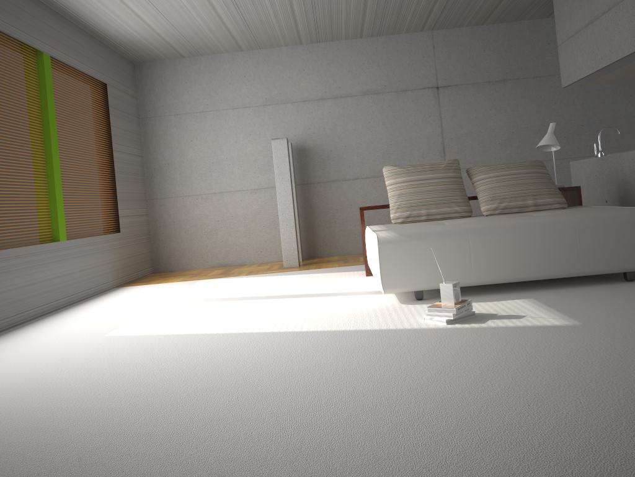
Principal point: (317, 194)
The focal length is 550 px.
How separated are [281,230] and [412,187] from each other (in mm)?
2278

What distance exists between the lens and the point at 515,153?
795 centimetres

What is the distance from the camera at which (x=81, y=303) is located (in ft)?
18.7

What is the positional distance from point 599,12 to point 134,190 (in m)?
6.20

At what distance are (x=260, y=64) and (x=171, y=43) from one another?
133cm

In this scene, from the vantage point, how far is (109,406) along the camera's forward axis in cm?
242

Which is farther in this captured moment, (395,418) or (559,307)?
(559,307)

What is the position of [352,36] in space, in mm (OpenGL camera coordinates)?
(508, 2283, -7952)

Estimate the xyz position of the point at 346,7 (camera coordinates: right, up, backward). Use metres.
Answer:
(0.35, 2.28, -6.72)

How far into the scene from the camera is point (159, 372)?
2863 mm

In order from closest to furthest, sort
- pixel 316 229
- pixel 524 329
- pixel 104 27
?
pixel 524 329 < pixel 104 27 < pixel 316 229

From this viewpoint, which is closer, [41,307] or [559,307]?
[559,307]

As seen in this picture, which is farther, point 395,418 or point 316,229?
point 316,229

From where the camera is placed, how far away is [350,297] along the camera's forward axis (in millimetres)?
4539

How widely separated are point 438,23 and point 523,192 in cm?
346

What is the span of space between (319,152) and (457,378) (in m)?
5.93

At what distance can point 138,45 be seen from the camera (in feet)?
24.2

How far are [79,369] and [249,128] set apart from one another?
5.40m

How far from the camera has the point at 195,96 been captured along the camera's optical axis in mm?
8157

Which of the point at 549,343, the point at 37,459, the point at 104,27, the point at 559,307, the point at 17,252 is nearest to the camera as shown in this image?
the point at 37,459

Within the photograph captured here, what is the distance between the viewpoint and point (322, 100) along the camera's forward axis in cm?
808

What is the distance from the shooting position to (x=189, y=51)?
25.8ft

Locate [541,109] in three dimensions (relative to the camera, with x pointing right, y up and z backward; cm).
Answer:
(324, 123, -795)
